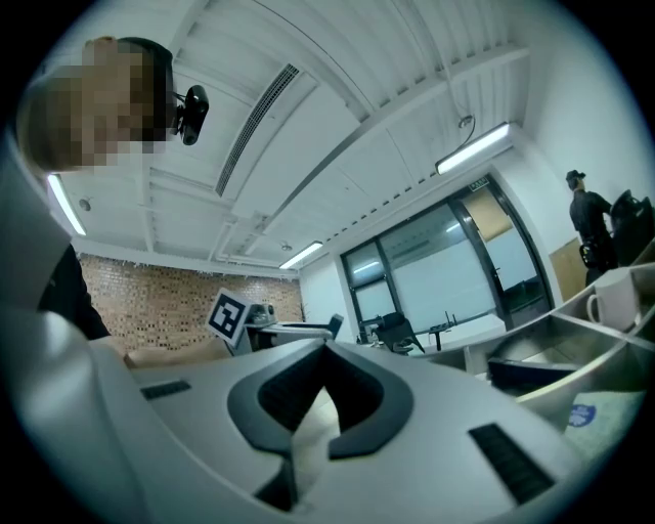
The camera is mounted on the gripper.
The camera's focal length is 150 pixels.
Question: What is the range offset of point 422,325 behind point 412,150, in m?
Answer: 0.69 meters

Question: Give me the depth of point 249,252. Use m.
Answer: 3.07 meters

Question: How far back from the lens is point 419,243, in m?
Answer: 2.73 meters

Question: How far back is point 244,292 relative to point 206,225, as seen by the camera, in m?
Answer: 1.16 meters

